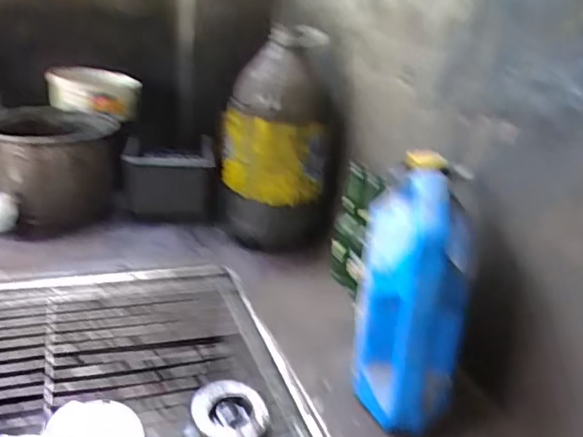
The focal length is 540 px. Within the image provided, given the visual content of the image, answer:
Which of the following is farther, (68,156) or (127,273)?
(68,156)

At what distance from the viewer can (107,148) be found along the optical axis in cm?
111.2

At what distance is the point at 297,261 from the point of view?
112.3 cm

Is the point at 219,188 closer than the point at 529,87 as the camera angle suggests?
No

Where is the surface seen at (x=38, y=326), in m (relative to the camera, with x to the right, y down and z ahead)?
(-0.368, 0.157, 0.789)

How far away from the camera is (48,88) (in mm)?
1286

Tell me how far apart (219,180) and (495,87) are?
581mm

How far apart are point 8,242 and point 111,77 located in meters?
0.514

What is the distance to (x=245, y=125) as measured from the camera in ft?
3.294

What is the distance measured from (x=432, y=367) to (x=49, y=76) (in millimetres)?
1088

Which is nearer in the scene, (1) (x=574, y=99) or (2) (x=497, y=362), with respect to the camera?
(1) (x=574, y=99)

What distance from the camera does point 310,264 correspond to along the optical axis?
111.6cm

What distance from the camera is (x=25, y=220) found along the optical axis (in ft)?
3.543

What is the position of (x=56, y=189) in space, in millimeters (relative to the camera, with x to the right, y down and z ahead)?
(-470, -59, 1085)

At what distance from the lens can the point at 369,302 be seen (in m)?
0.672

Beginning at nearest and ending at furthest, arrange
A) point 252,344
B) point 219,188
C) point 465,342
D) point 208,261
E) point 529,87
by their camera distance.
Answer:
point 529,87, point 465,342, point 252,344, point 208,261, point 219,188

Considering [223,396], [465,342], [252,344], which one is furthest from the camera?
[252,344]

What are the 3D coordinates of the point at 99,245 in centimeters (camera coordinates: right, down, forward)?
(-37.8, 5.2, 106.4)

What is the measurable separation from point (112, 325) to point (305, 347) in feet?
0.981

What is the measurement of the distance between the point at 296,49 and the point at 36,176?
1.822ft

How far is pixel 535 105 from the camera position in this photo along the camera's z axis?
0.631 metres

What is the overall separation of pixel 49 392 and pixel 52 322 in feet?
0.496

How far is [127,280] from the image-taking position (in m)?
0.935
